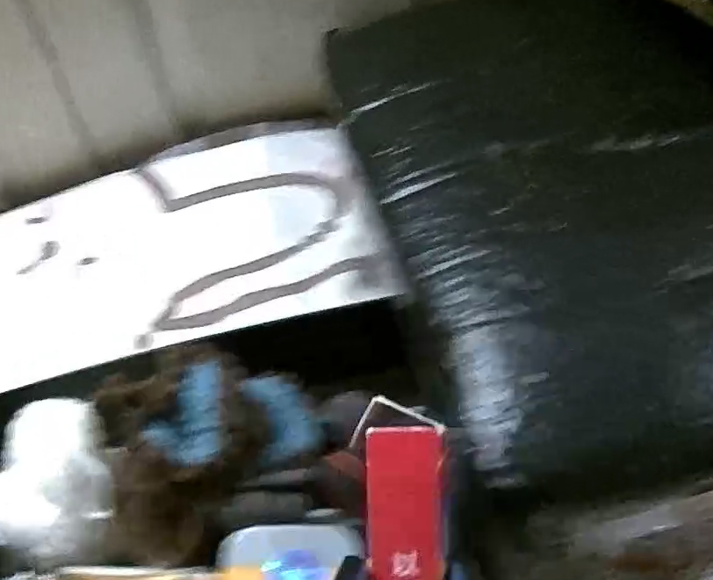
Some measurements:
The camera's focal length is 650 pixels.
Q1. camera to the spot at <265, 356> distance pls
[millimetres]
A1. About 271 millimetres.

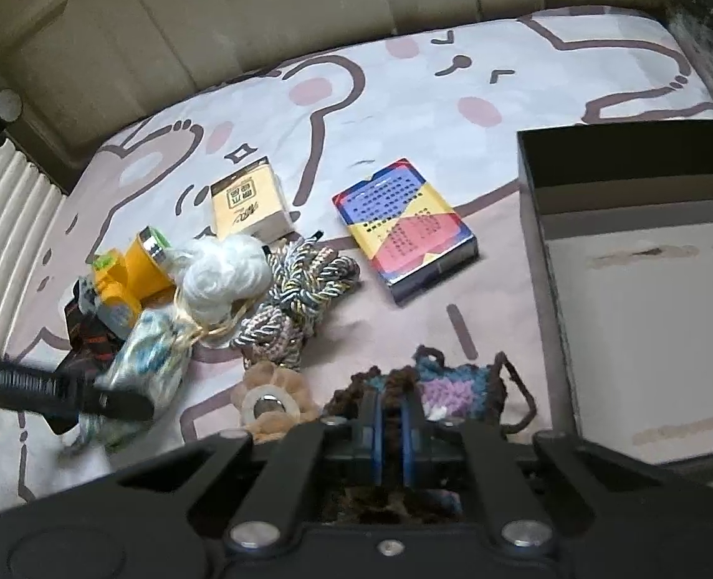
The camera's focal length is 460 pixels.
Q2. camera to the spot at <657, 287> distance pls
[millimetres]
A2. About 220 millimetres.

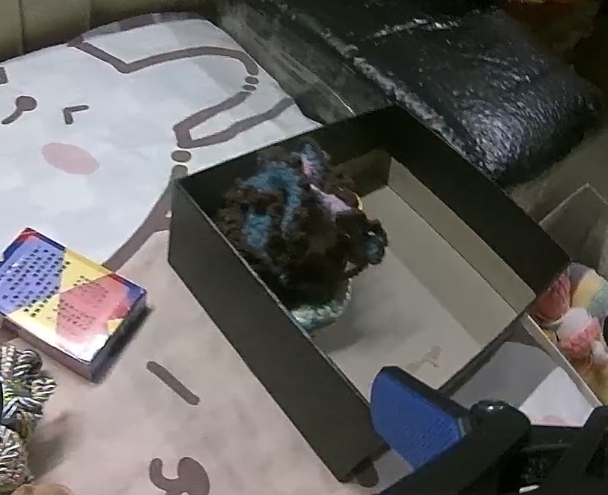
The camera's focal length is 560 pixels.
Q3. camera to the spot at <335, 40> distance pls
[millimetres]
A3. About 438 millimetres.

